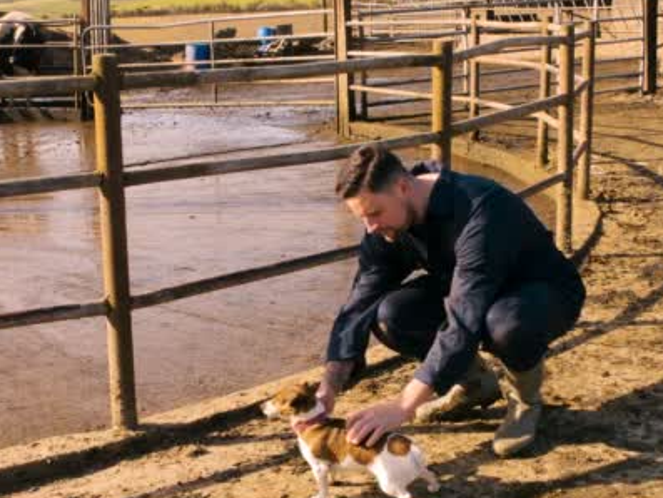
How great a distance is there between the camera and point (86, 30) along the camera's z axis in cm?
1532

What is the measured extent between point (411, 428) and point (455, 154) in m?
6.67

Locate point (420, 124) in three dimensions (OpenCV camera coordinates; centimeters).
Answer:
(92, -129, 1194)

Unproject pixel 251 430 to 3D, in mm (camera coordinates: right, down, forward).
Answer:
(-263, 594, 3757)

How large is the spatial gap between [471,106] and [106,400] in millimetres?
5868

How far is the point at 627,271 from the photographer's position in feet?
18.1

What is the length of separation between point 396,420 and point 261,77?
173 cm

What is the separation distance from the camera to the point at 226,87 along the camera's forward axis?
1938 cm

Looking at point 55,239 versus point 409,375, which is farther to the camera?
point 55,239

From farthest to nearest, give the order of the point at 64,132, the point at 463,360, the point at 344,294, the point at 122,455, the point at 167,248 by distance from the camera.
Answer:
the point at 64,132
the point at 167,248
the point at 344,294
the point at 122,455
the point at 463,360

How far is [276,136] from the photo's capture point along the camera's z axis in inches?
486

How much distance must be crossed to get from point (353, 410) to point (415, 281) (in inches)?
22.9

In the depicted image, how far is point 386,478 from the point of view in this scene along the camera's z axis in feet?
9.61

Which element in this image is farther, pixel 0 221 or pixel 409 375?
pixel 0 221

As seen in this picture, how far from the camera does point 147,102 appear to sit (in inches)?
687

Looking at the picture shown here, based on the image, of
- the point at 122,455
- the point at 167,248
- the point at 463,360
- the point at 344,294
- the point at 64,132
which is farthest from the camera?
the point at 64,132

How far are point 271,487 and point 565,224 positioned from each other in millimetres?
3148

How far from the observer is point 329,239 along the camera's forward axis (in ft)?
22.9

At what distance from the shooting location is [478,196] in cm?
315

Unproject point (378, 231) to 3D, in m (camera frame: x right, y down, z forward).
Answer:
(0.12, -0.05, 3.08)

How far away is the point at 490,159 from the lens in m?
9.64

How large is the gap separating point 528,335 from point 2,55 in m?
16.6

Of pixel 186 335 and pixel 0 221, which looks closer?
pixel 186 335
